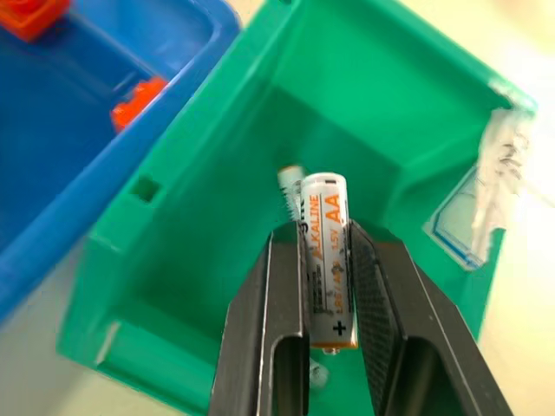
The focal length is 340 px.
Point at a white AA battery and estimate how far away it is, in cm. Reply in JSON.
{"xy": [323, 261], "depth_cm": 8.9}
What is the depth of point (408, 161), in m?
0.205
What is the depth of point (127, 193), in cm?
8.5
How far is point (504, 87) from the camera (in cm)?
14.9
